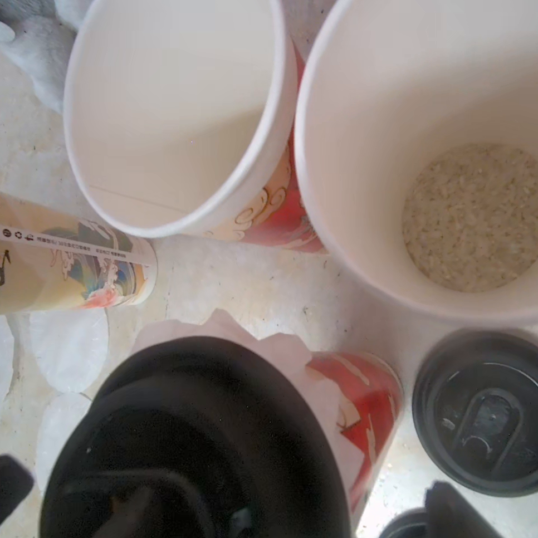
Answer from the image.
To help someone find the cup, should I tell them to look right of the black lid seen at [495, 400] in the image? no
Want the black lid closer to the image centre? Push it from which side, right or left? right
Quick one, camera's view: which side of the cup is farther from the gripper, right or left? left
